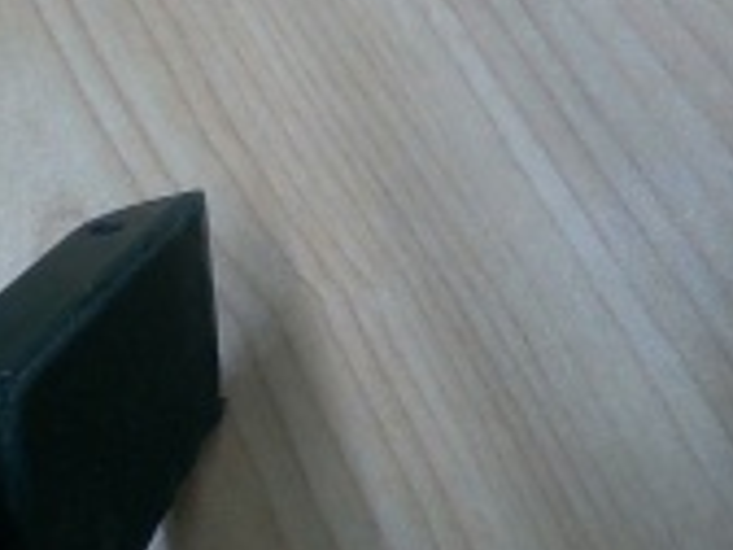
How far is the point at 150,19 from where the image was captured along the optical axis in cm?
12.8

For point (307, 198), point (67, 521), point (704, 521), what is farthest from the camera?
point (307, 198)

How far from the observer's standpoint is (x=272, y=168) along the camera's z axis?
0.384 ft

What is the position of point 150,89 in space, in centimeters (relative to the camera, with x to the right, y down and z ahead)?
(-2.7, -2.4, 12.4)

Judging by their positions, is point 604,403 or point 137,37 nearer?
point 604,403

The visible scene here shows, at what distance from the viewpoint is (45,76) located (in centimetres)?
12.6

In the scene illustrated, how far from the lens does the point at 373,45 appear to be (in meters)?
0.12

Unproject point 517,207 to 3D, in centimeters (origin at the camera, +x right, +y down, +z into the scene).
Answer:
(1.8, -0.8, 11.1)

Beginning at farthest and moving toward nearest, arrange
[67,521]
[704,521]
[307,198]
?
[307,198], [704,521], [67,521]

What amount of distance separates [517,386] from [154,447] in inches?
1.54

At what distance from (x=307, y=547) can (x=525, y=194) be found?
4.6 centimetres

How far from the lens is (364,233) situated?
112 mm

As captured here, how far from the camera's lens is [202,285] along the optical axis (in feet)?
0.29

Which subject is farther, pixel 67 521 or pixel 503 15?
pixel 503 15

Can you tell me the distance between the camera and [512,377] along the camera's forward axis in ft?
0.34

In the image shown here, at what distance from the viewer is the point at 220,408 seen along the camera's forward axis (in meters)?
0.10

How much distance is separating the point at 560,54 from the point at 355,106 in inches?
1.07

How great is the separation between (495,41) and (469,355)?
0.04 metres

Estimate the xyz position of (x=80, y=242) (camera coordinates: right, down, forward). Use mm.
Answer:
(-23, -3, 83)

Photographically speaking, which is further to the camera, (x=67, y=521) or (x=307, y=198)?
(x=307, y=198)

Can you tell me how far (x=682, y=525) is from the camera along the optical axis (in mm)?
94

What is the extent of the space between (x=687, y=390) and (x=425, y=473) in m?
0.03
